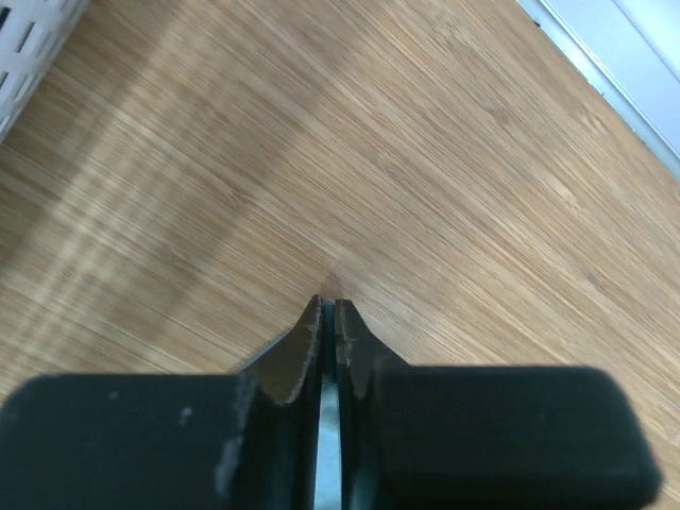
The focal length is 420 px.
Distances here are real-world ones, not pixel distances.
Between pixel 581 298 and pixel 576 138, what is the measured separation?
65 millimetres

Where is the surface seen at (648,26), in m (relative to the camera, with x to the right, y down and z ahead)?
(0.109, -0.082, 0.146)

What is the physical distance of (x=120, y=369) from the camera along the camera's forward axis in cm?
14.4

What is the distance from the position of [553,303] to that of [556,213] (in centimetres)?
3.8

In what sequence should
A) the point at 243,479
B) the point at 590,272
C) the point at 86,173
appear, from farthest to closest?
the point at 590,272
the point at 86,173
the point at 243,479

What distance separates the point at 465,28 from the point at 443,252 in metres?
0.078

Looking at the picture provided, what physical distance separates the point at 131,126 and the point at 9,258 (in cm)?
5.6

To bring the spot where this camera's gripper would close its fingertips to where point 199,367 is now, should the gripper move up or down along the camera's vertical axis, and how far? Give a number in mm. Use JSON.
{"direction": "down", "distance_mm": 21}

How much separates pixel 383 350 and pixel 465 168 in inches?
3.32

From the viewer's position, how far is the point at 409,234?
0.502 feet

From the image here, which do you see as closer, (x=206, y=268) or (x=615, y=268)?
(x=206, y=268)

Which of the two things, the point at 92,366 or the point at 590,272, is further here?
the point at 590,272

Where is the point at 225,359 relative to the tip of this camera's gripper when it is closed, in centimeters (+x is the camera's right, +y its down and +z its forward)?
(-3.8, 1.9, 0.1)

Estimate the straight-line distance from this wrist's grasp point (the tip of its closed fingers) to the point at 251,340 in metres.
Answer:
0.031

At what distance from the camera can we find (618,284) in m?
0.176

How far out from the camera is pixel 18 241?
0.129 metres

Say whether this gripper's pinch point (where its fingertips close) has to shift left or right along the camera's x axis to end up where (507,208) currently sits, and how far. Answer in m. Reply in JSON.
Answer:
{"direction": "right", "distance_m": 0.067}

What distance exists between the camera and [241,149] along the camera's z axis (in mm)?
135

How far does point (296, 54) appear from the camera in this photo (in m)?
0.132

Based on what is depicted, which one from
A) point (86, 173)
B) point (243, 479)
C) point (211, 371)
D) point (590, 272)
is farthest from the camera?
point (590, 272)

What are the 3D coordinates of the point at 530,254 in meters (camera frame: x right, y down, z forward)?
(0.075, -0.001, 0.164)

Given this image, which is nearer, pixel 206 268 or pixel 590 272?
pixel 206 268

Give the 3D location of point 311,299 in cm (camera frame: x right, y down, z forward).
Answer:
(-1.0, 1.5, 14.8)

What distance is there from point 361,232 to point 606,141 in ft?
0.336

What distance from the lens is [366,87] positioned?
0.139 meters

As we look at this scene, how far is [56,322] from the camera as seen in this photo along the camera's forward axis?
13.6 centimetres

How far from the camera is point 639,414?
0.195 metres
